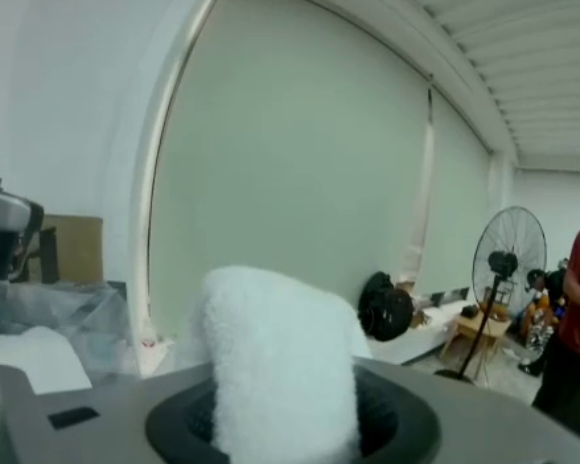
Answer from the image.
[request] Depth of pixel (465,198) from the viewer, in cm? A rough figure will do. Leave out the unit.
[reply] 173
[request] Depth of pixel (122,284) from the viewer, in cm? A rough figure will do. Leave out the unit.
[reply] 50
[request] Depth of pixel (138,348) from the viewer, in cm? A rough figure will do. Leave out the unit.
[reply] 58
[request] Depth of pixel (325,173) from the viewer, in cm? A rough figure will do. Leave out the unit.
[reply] 105
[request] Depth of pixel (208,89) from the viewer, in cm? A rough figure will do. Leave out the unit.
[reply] 76
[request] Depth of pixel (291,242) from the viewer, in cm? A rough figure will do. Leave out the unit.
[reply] 100
